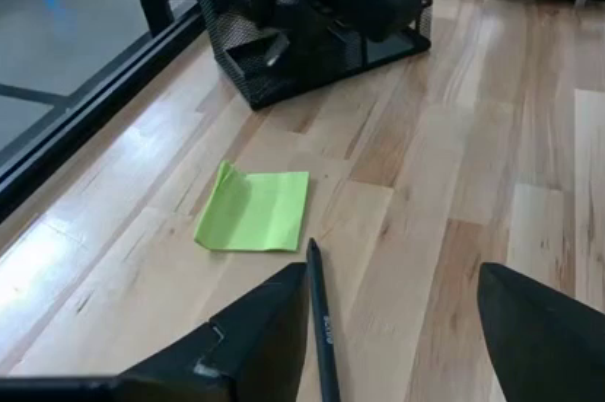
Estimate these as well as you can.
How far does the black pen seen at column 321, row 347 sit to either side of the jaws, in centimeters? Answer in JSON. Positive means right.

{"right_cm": -3.3}

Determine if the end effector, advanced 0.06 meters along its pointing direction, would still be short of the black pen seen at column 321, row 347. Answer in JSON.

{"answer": true}

